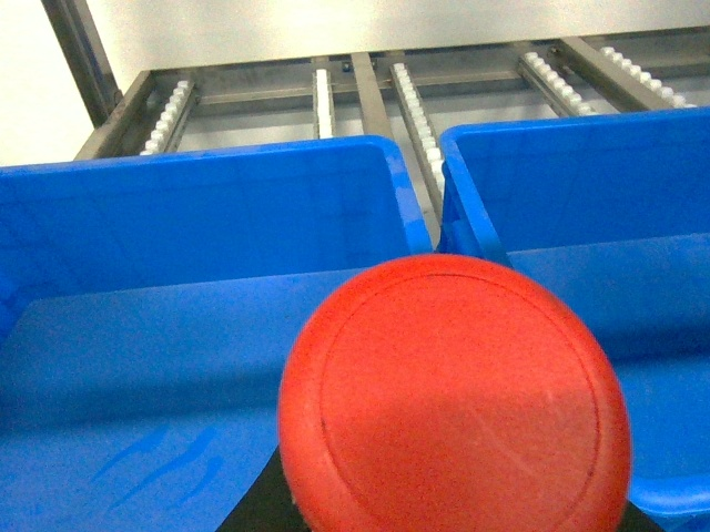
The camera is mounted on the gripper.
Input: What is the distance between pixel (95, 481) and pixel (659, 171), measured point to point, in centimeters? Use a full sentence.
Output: As the crow flies, pixel (95, 481) to pixel (659, 171) is 58.8 cm.
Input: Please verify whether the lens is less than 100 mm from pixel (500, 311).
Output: Yep
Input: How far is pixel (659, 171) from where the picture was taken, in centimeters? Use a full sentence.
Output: Pixel (659, 171) is at a depth of 45.1 cm.
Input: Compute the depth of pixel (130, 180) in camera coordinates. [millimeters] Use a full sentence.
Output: From the lens, pixel (130, 180) is about 395 mm away.
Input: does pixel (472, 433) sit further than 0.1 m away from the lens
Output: Nope
